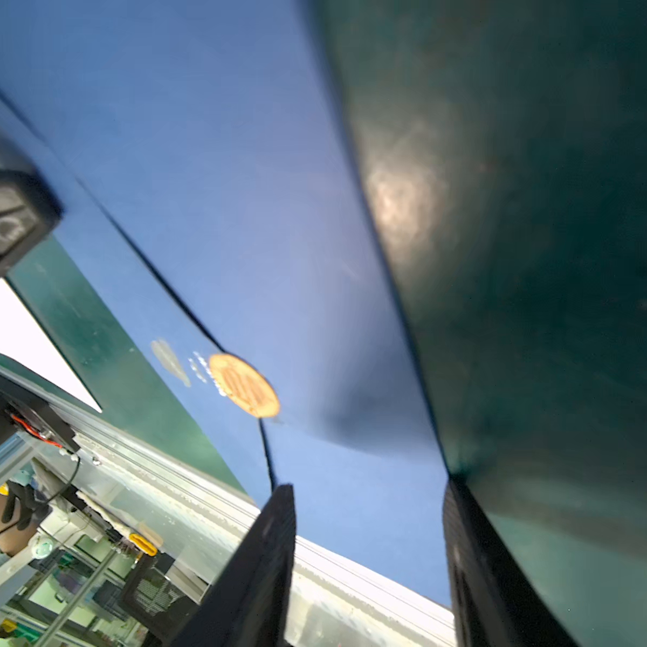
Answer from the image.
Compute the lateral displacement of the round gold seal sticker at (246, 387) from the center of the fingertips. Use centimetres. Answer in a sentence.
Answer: The off-center distance of the round gold seal sticker at (246, 387) from the gripper centerline is 3.8 cm left.
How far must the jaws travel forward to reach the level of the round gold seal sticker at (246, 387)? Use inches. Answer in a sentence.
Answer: In the pointing direction, the distance still to close between the jaws and the round gold seal sticker at (246, 387) is 1.2 in.
